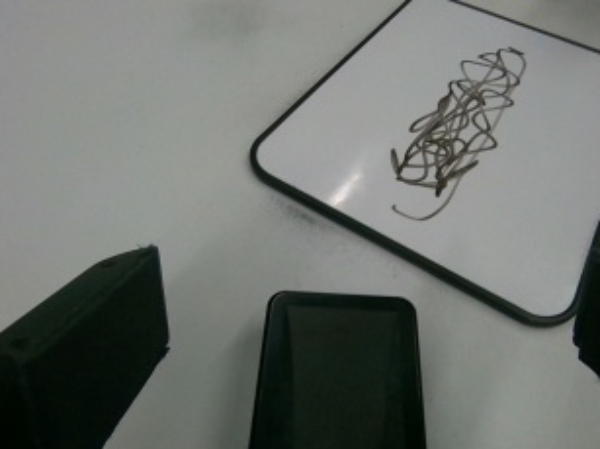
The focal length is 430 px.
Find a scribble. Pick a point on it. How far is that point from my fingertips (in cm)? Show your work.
Where the fingertips would meet: pixel (368, 262), depth: about 11.4 cm
Scribble: pixel (454, 129), depth: about 22.4 cm
Forward = object depth - fingertip depth = 22.4 - 11.4 = 11.0 cm
Right of the fingertips: about 5.5 cm
Down from the fingertips: about -6.3 cm
Total distance = sqrt(forward^2 + right^2 + down^2) = sqrt(11.0^2 + 5.5^2 + (-6.3)^2) = 13.8 cm
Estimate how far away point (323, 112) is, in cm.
22.9
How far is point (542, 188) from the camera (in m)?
0.20
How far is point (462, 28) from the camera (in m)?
0.28
